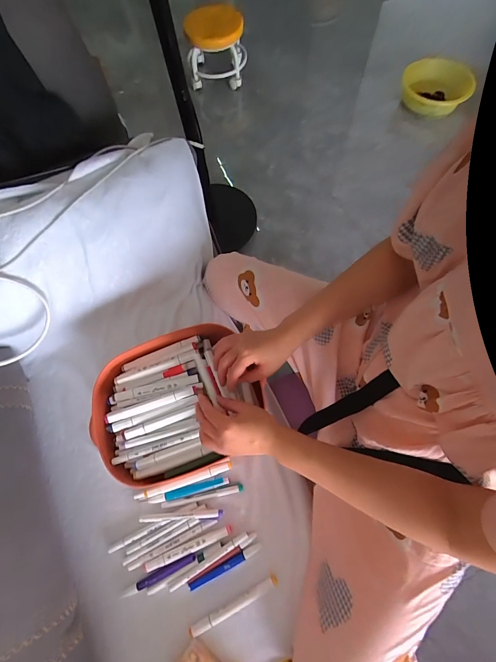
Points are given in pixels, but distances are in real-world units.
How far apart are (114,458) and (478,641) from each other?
0.92m

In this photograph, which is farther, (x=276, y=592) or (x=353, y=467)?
(x=276, y=592)

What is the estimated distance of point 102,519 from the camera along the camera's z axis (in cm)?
54.0

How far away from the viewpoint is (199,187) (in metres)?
0.59

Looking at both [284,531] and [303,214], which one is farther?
[303,214]

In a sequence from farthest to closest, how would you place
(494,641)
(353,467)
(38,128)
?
(494,641) > (38,128) > (353,467)

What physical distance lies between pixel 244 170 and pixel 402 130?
0.67m

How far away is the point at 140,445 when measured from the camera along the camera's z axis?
0.50m

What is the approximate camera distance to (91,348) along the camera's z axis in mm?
634

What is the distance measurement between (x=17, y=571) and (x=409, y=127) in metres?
1.73

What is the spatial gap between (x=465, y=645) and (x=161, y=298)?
1030mm

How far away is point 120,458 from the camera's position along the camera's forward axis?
1.641 ft

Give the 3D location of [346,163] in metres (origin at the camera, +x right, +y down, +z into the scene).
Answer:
(0.396, -0.673, 1.262)

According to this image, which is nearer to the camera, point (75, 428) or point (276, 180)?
point (75, 428)

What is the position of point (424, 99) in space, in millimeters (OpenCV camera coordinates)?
(726, -953, 1293)

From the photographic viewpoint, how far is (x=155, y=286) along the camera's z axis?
626 mm

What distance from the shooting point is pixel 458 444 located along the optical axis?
0.33 m

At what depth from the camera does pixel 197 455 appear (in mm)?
495

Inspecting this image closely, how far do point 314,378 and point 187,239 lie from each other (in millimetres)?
362

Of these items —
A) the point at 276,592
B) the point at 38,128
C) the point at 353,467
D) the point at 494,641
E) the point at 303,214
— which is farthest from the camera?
the point at 303,214

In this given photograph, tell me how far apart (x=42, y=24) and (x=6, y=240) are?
341 mm

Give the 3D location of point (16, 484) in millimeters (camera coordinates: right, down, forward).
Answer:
(-359, 238, 486)

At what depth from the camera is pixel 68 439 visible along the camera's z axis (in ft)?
1.93
